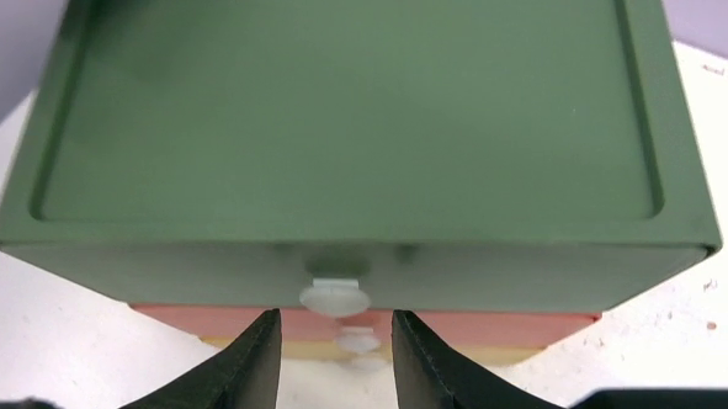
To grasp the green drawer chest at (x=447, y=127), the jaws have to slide right.
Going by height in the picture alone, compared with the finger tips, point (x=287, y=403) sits lower.
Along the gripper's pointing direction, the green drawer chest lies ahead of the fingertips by 3 centimeters.
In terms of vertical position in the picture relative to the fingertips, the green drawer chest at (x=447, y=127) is further up.
